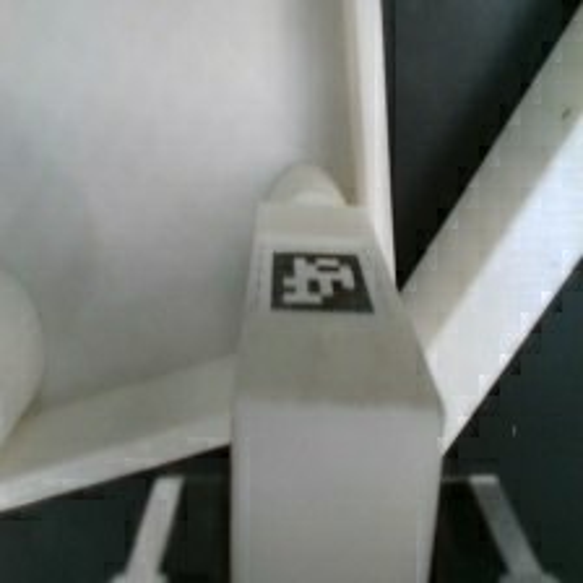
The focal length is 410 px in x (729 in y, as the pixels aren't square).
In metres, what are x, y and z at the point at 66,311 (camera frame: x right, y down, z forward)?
(-0.083, 0.005, 0.149)

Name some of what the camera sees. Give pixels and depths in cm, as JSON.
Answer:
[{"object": "slab", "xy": [131, 183], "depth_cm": 14.1}]

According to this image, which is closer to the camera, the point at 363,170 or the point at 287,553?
the point at 287,553

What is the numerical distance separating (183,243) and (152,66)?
3.4 cm

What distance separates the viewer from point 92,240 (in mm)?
144

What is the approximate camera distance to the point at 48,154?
0.138 metres

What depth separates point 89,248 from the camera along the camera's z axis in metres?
0.145

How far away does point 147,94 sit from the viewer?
0.443 feet

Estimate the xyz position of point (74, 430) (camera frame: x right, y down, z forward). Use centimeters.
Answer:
(-7.9, 2.9, 14.8)

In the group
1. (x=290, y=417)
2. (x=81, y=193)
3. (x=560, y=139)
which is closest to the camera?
(x=290, y=417)

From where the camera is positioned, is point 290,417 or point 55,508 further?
point 55,508

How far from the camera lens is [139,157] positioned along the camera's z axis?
13.9 centimetres

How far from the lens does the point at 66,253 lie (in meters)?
0.145

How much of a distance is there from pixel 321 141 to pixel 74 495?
0.418ft

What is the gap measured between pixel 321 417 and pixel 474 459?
139 mm

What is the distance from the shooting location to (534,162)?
4.92 inches

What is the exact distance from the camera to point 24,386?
14.5 centimetres

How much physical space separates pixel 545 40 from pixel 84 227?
16.2 centimetres
